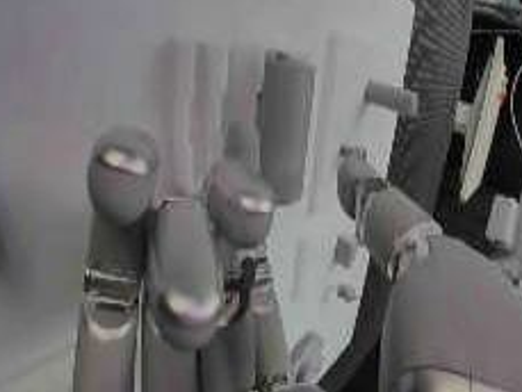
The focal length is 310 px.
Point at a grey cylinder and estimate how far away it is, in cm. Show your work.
Pixel: (288, 92)
Edge pixels: (258, 126), (308, 131)
Apparent size = √((308 - 258)² + (131 - 126)²) = 50 px
True size ≈ 2.4 cm
Distance from the camera = focal length × true size / apparent size = 310 × 2.4 / 50 = 14.9 cm
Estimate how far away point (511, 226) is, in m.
0.327
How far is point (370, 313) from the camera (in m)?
0.492
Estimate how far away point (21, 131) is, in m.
0.079
